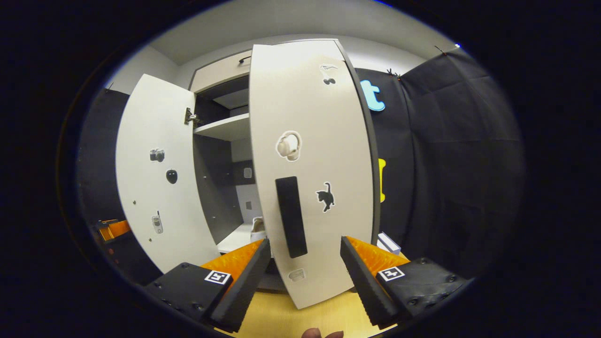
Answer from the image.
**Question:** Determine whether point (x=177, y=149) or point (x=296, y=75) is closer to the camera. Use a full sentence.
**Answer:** Looking at point (x=177, y=149) and point (x=296, y=75), what sits nearer the lens is point (x=296, y=75).

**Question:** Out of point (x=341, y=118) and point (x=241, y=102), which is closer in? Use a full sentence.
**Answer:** Looking at point (x=341, y=118) and point (x=241, y=102), the camera sits closer to point (x=341, y=118).

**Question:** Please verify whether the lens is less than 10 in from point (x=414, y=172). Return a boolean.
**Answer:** False

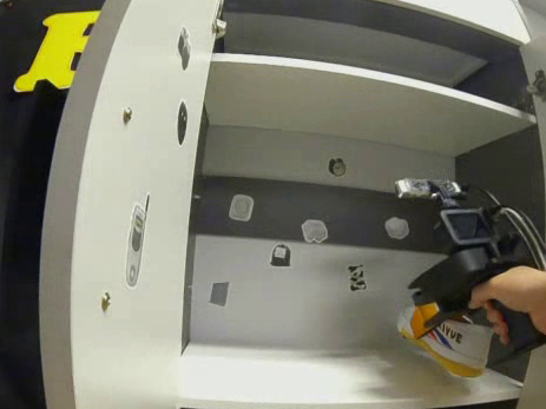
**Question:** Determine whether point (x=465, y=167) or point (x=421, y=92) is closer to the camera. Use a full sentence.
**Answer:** Looking at point (x=465, y=167) and point (x=421, y=92), what sits nearer the lens is point (x=421, y=92).

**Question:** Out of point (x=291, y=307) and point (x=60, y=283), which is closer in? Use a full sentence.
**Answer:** Looking at point (x=291, y=307) and point (x=60, y=283), the camera sits closer to point (x=60, y=283).

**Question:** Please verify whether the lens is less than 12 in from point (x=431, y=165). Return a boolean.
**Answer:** False

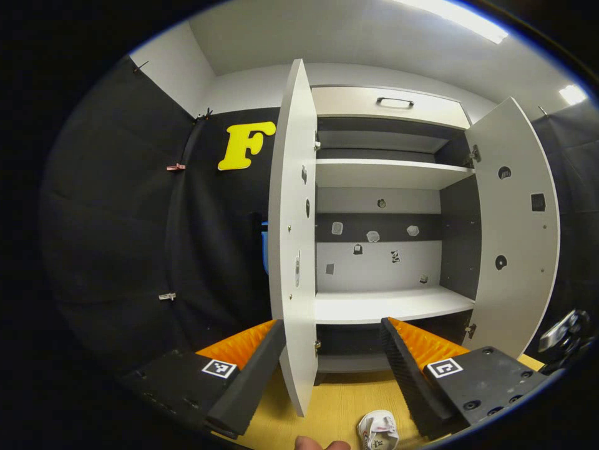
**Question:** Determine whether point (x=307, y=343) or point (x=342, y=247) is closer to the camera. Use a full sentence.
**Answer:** Looking at point (x=307, y=343) and point (x=342, y=247), what sits nearer the lens is point (x=307, y=343).

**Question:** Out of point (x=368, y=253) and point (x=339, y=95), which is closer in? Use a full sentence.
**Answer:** Looking at point (x=368, y=253) and point (x=339, y=95), the camera sits closer to point (x=339, y=95).

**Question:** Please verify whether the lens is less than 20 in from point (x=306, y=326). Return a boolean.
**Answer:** True

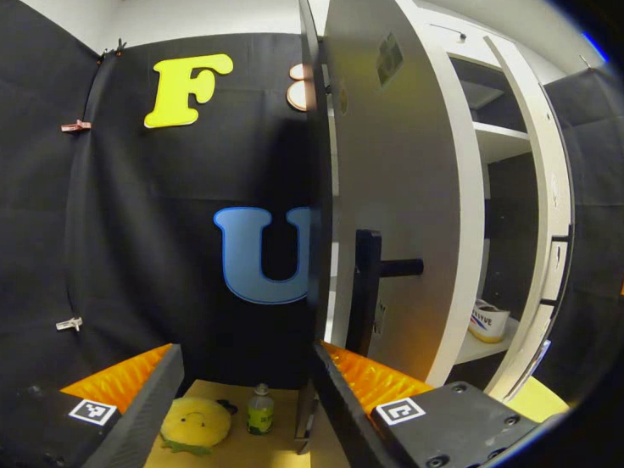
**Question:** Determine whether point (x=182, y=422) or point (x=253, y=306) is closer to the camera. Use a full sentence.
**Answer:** Looking at point (x=182, y=422) and point (x=253, y=306), what sits nearer the lens is point (x=182, y=422).

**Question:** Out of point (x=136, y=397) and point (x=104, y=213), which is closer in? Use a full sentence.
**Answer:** Looking at point (x=136, y=397) and point (x=104, y=213), the camera sits closer to point (x=136, y=397).

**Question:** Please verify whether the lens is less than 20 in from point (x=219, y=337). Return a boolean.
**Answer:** False

